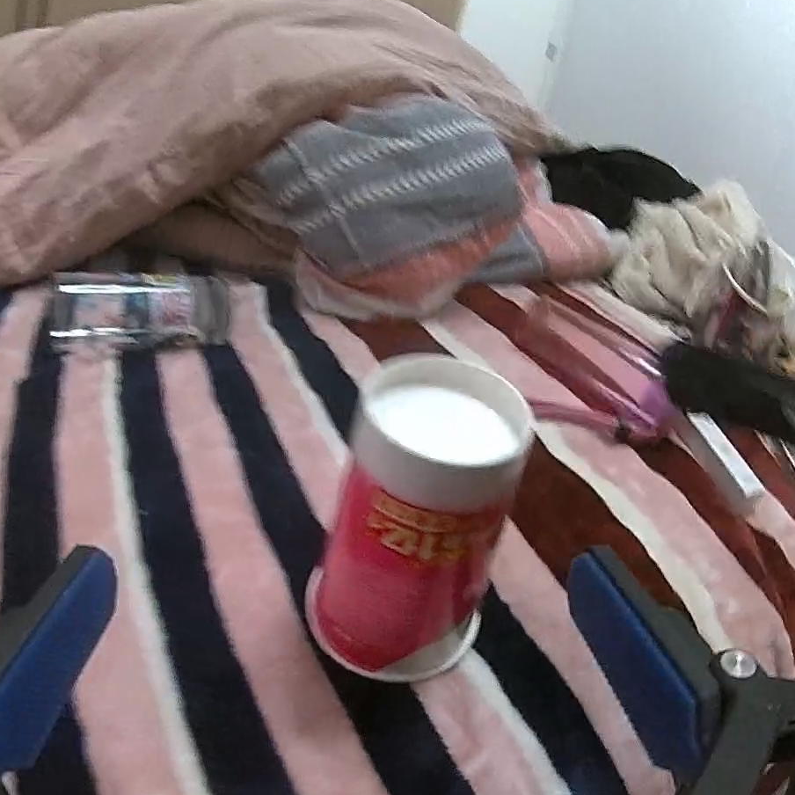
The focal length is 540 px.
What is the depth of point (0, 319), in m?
0.395
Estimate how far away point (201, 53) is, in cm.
50.2
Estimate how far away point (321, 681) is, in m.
0.208
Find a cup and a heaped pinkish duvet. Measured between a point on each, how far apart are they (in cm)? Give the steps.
Cup: pixel (420, 526), depth ~ 16.3 cm
Heaped pinkish duvet: pixel (186, 113), depth ~ 47.7 cm
Gap in the image plane ~ 37.0 cm
Depth gap = 47.7 - 16.3 = 31.4 cm
Total distance = sqrt(gap in the image plane**2 + depth gap**2) = sqrt(37.0**2 + 31.4**2) = 48.5 cm
